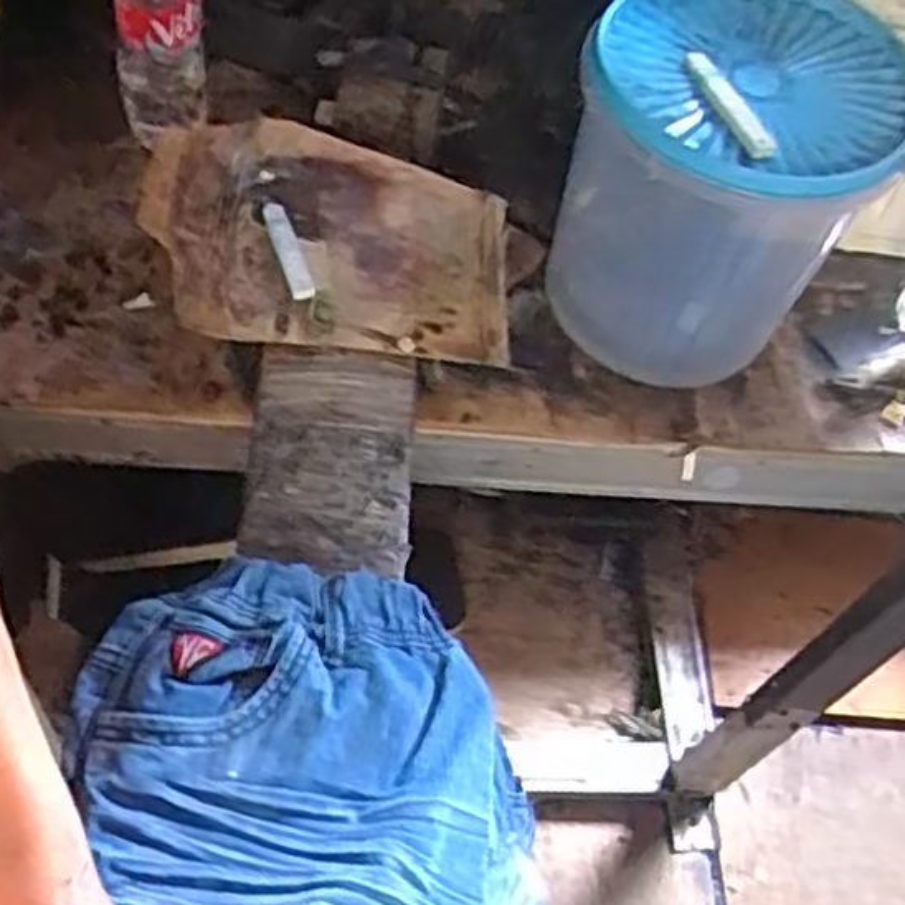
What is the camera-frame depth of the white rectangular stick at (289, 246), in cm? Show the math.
Edge pixels: (270, 201), (309, 303)
Physical size across the view ≈ 6.7 cm
Size in pixels = sqrt((309 - 270)^2 + (303 - 201)^2) = 109 px
Focal length ≈ 1050 px
Depth = focal length * physical size / size in pixels = 1050 * 6.7 / 109 = 64.5 cm
